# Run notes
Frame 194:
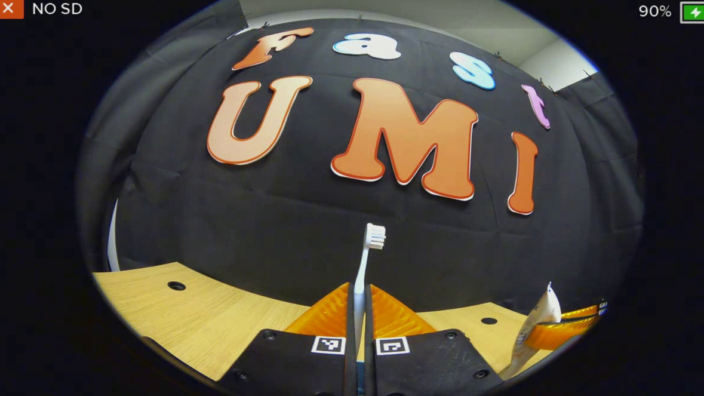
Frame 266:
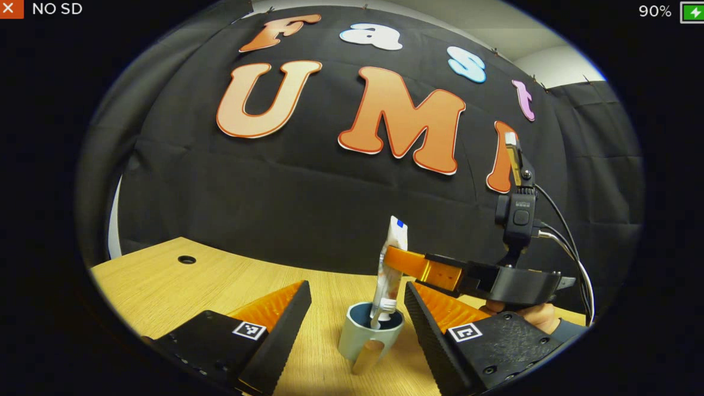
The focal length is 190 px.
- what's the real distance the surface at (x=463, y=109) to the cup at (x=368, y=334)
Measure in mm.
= 729
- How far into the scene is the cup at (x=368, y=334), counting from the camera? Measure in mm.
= 177
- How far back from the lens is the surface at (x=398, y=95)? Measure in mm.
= 475
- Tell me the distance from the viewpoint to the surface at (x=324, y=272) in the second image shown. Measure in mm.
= 530
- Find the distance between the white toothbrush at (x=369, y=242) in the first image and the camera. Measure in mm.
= 158
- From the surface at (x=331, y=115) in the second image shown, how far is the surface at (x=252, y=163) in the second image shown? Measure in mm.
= 260
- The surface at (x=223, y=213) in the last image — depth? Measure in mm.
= 470
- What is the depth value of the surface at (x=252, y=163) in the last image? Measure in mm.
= 462
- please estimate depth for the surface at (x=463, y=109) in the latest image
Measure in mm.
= 506
